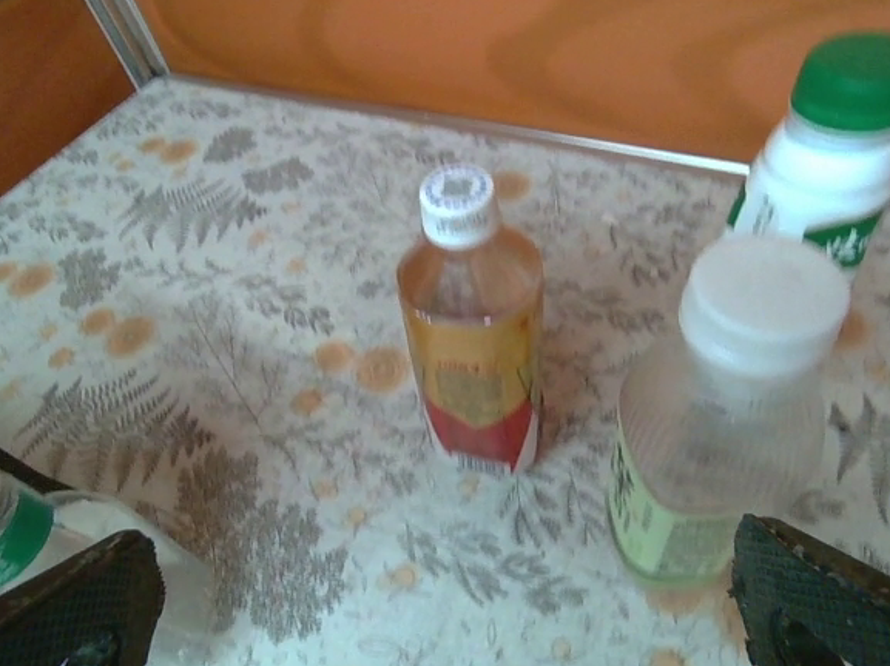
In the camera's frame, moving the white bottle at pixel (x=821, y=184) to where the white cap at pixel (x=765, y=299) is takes 2.4 inches to the left, 2.0 inches down and 2.7 inches back.
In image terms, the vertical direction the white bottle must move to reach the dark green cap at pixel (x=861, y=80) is up.
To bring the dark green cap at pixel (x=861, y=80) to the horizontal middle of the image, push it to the left.
